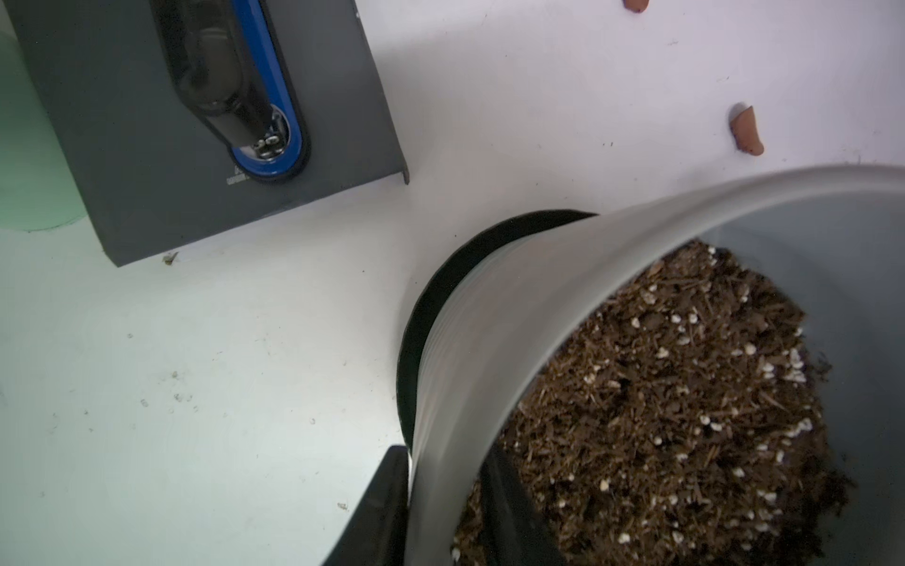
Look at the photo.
- gripper approach offset of the soil at [664, 433]: 2.1 in.
- the soil at [664, 433] left-right relation to gripper: Right.
